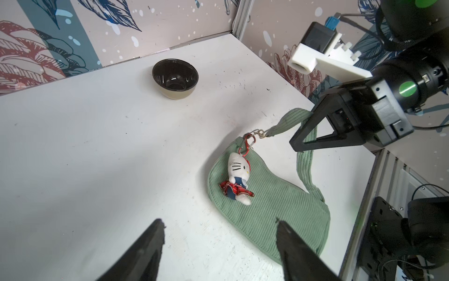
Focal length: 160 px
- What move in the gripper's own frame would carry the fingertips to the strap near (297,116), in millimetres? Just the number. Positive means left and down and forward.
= (-108, -11, 151)
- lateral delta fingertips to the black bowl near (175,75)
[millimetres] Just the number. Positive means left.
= 127
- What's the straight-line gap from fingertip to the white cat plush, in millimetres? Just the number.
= 212
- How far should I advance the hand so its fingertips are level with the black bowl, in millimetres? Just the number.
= 397
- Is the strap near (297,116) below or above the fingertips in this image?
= above
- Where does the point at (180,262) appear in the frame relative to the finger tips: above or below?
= below
